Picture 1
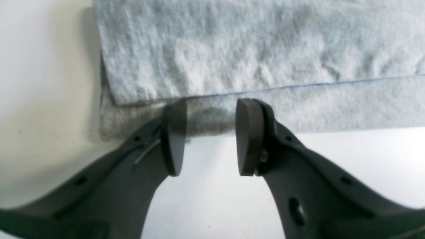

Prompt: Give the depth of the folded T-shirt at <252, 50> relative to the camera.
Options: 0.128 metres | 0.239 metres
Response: 0.128 metres

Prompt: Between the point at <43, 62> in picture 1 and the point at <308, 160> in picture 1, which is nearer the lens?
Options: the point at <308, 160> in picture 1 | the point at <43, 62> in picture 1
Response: the point at <308, 160> in picture 1

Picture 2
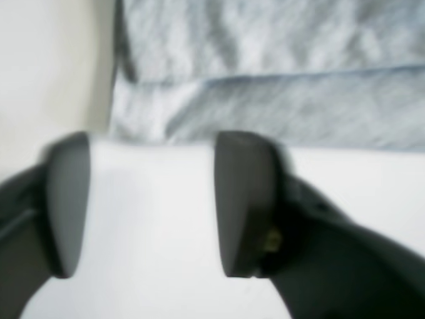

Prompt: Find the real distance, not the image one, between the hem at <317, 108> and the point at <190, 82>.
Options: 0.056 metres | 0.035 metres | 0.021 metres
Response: 0.056 metres

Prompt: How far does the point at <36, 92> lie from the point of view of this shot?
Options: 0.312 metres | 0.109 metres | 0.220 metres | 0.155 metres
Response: 0.155 metres

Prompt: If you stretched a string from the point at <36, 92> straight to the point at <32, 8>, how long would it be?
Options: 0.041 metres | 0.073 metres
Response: 0.041 metres

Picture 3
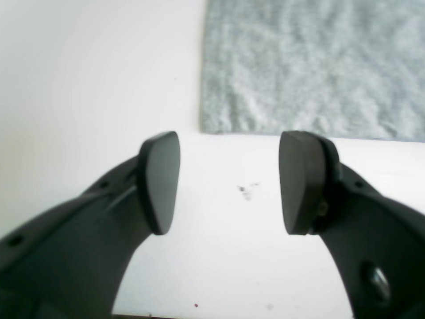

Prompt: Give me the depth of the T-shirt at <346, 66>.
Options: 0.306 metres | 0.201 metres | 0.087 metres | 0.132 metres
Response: 0.201 metres

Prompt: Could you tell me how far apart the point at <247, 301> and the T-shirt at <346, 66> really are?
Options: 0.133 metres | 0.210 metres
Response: 0.210 metres

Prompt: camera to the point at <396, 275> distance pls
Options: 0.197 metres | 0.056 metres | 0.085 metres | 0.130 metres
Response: 0.056 metres

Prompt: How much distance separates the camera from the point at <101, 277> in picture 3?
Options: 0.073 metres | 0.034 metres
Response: 0.073 metres

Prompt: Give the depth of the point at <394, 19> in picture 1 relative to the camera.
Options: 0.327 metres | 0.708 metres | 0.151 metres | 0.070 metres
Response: 0.151 metres

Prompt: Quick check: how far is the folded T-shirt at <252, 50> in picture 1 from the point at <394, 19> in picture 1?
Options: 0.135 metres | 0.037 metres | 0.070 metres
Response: 0.135 metres

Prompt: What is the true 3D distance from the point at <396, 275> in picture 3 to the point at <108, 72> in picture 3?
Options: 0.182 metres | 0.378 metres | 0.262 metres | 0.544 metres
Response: 0.262 metres

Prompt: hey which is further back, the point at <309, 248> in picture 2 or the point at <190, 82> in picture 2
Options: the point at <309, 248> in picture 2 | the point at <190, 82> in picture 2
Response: the point at <190, 82> in picture 2

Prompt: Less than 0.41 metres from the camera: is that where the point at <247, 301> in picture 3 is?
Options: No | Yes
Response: Yes

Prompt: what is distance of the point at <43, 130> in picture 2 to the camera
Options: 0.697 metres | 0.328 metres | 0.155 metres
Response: 0.155 metres

